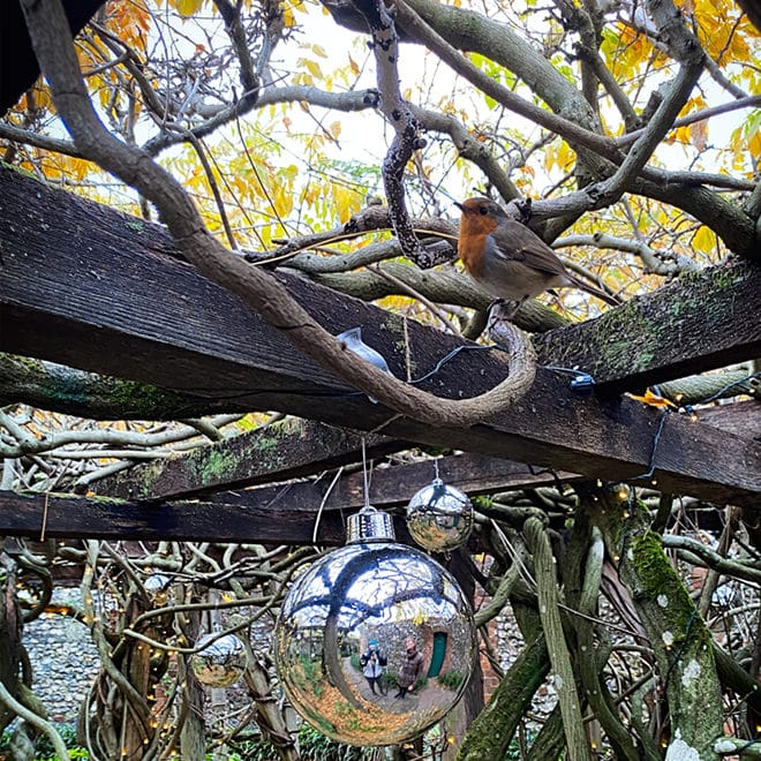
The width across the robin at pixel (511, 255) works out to 6 cm.
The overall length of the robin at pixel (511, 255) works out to 14 cm.
